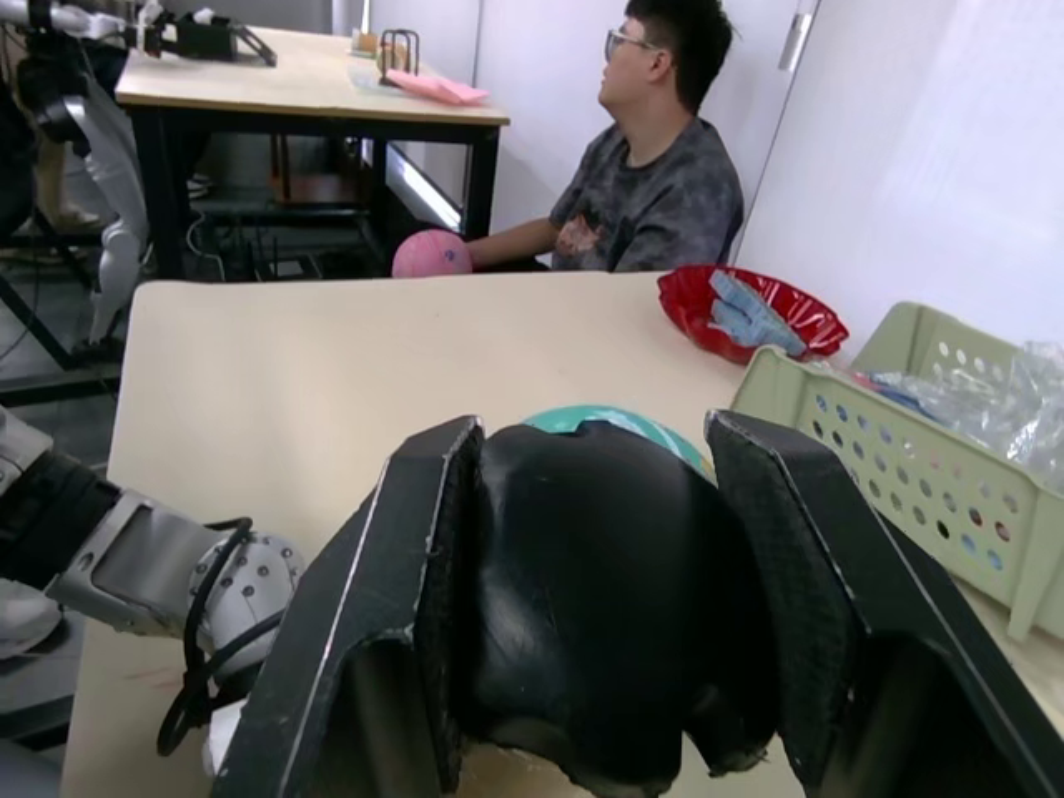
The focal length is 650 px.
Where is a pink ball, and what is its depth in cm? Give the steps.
Pixel: (434, 253)
Endpoints: (396, 255), (467, 250)
Size in pixels = sqrt((467 - 396)^2 + (255 - 250)^2) = 71 px
Physical size: about 14.1 cm
Depth = focal length * physical size / size in pixels = 650 * 14.1 / 71 = 129.1 cm
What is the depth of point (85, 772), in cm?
31.5
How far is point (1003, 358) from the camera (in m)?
0.620
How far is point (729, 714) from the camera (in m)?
0.069
